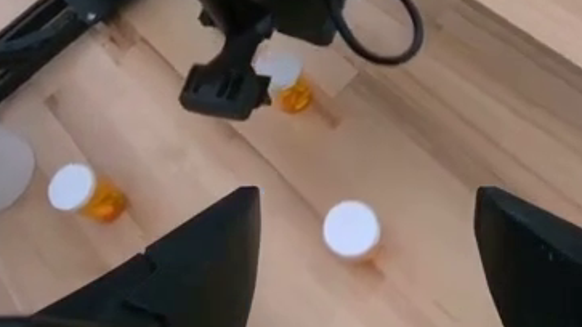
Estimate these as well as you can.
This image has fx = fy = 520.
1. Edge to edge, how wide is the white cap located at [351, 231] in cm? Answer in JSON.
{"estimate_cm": 4.5}
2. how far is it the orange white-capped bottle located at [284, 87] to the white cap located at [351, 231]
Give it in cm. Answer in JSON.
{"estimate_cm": 16.2}
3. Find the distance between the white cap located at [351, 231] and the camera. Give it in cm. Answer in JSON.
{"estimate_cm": 41.5}
